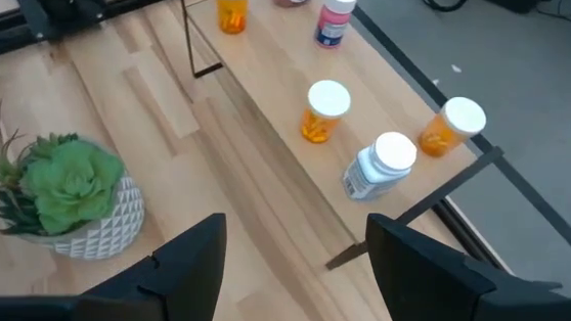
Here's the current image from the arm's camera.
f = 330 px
Query: If the camera pans right, will the white bottle at x=381, y=166 drift toward the middle of the frame?
Result: yes
Query: Which side edge, left or right, would the white bottle at x=381, y=166 leave the frame through if it took the shortest horizontal path out?
Result: right
